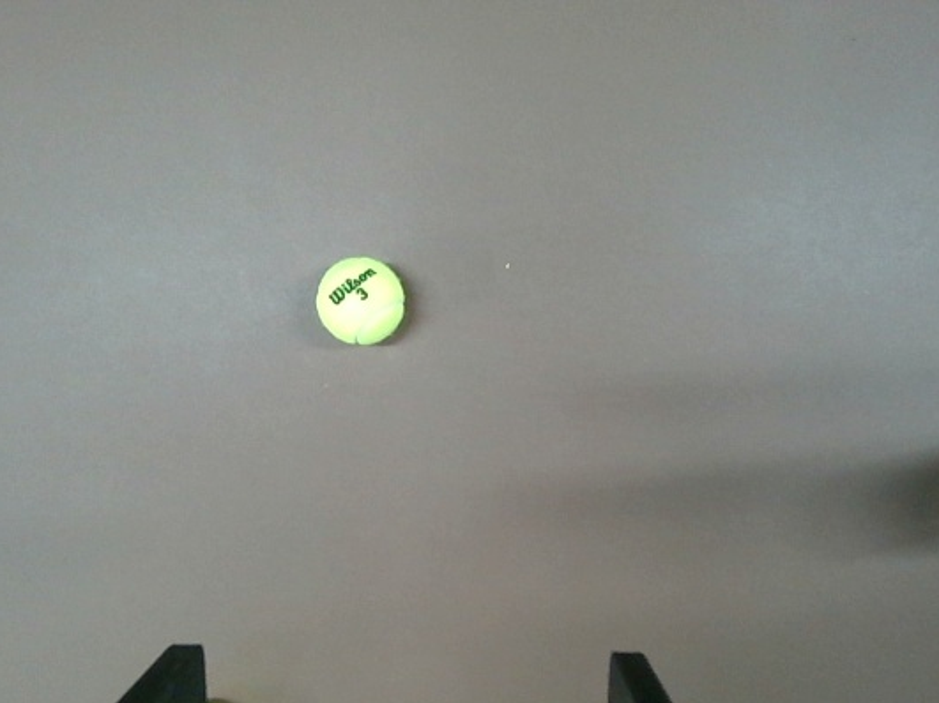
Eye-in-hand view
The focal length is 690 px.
To grab the ball at (361, 299), do I steer left or right?
1) right
2) left
-> 2) left
How far forward until the jaws are level with the ball at (361, 299)?
1) 19 centimeters
2) 36 centimeters
-> 2) 36 centimeters
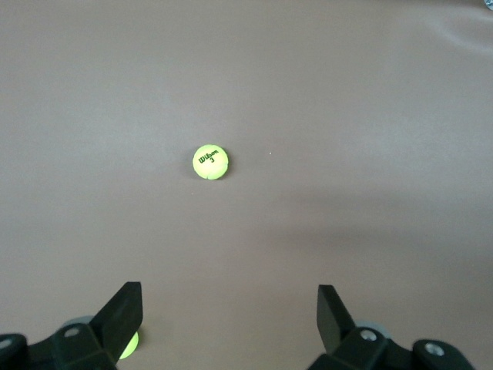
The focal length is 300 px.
To grab the ball at (211, 162), do I steer left or right?
1) right
2) left
-> 2) left
How far forward until the jaws are level with the ball at (211, 162)?
1) 41 centimeters
2) 27 centimeters
3) 61 centimeters
-> 1) 41 centimeters
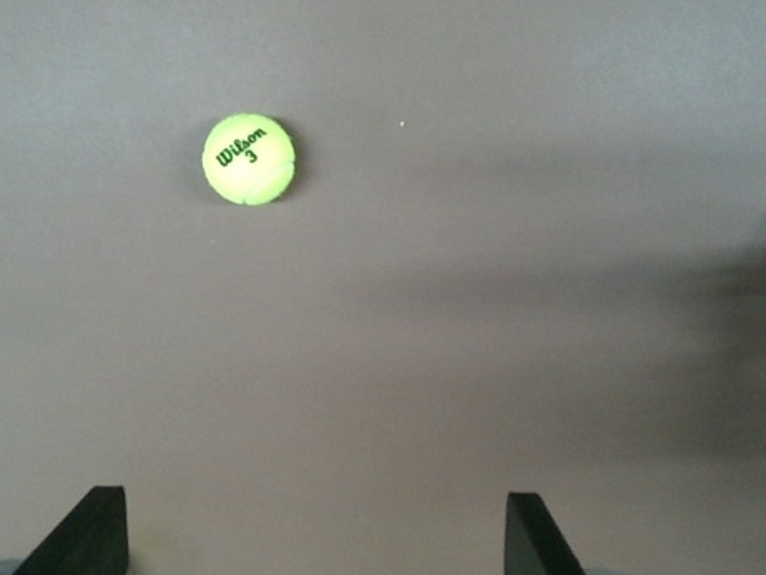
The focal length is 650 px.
To grab the ball at (246, 160), do I steer left or right?
1) left
2) right
-> 1) left
How far forward until the jaws are level with the ball at (246, 160)?
1) 21 centimeters
2) 31 centimeters
-> 2) 31 centimeters
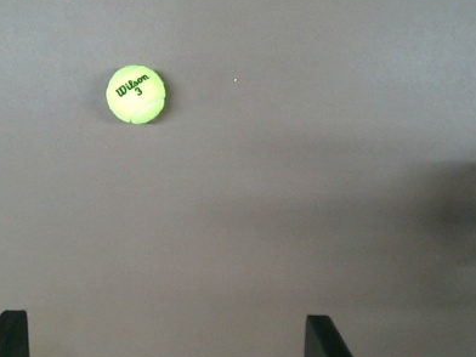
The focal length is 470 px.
To grab the ball at (135, 90), do I steer left or right?
1) right
2) left
-> 2) left
How far forward until the jaws are level with the ball at (135, 90)?
1) 63 centimeters
2) 38 centimeters
-> 2) 38 centimeters
